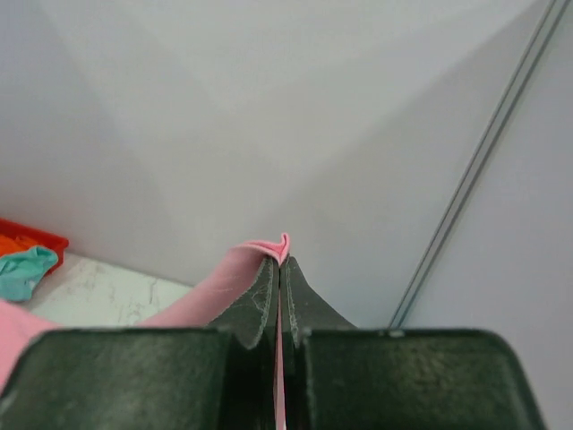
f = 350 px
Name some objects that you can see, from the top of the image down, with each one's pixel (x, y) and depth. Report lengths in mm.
1. red bin: [31, 232]; 945 mm
2. teal cloth: [20, 272]; 799 mm

